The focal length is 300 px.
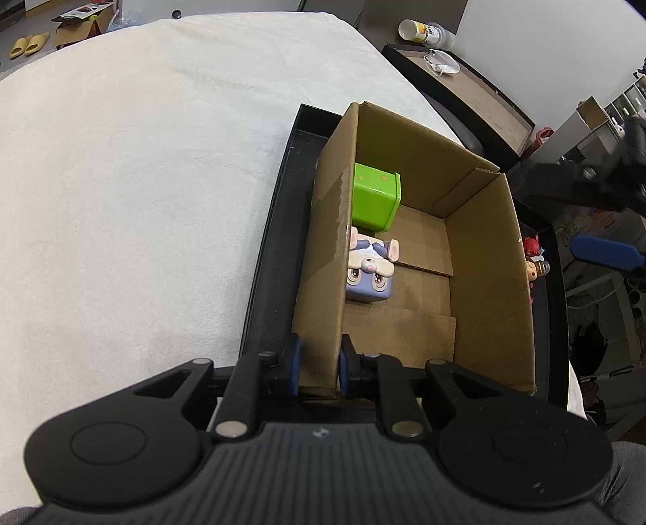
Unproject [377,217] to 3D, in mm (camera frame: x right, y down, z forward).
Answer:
(45, -40, 224)

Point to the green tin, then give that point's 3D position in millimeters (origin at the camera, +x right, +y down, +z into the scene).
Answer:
(374,196), at (41, -54, 213)

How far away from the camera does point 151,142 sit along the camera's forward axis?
0.760ft

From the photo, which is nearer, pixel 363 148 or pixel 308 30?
pixel 363 148

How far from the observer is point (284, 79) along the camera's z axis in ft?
1.052

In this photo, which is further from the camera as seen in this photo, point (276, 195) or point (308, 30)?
point (308, 30)

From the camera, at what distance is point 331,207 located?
0.552ft

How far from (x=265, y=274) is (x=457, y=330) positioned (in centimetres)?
16.9

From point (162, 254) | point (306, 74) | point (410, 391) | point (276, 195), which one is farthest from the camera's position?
point (306, 74)

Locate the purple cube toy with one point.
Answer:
(370,269)

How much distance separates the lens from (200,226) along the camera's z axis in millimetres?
220

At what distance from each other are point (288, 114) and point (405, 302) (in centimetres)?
22.9

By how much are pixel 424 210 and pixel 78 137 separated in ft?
1.184

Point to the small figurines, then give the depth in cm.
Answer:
(533, 259), 32.1 cm

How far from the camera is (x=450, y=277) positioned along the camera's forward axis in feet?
0.881

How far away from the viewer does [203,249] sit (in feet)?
0.703

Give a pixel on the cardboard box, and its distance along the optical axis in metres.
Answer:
(485, 259), 0.224 metres

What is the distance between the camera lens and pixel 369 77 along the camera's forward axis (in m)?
0.385

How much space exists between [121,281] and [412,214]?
0.262 m

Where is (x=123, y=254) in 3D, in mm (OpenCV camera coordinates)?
(-145, -12, 191)

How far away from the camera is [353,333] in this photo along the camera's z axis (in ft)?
0.694
